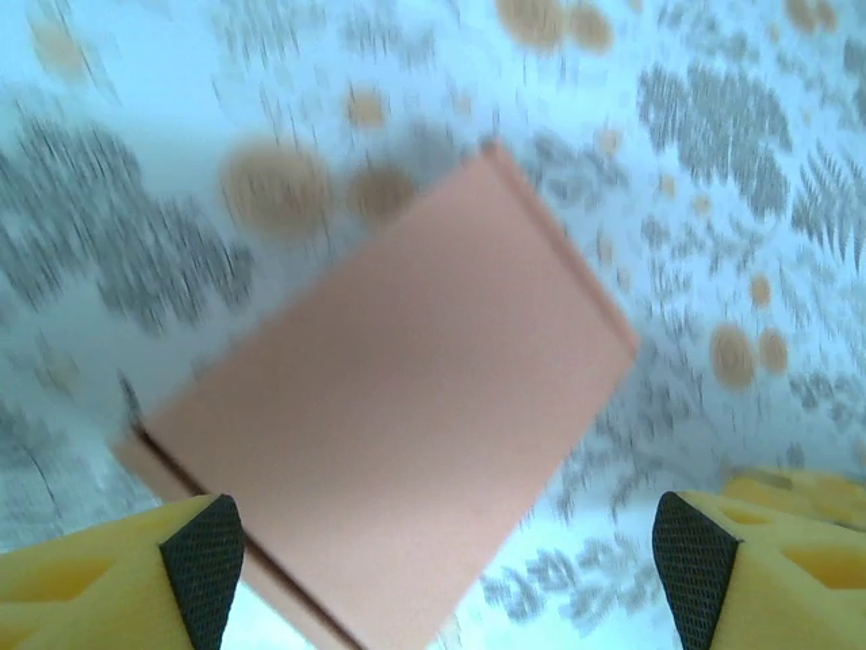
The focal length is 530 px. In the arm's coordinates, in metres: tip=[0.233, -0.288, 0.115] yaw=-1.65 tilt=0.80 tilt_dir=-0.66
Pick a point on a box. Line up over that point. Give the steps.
Box: pixel (393, 420)
Going straight down, the gripper lands at: (338, 487)
Error right in the image ≈ 0.017 m
Error up in the image ≈ 0.017 m
Image right, in the arm's axes = (cos(yaw), sin(yaw)) = (cos(-1.65), sin(-1.65)) = (-0.079, -0.997)
Image up, in the arm's axes = (-sin(yaw), cos(yaw)) = (0.997, -0.079)
Move = error right × image right + error up × image up = 0.017 × (-0.079, -0.997) + 0.017 × (0.997, -0.079) = (0.016, -0.018) m
Target = tip + move = (0.233, -0.288) + (0.016, -0.018) = (0.249, -0.306) m
Length of the move = √(0.016² + (-0.018)²) = 0.024 m
Already lined up (within 0.02 m)? 0.024 ≥ 0.02, so no
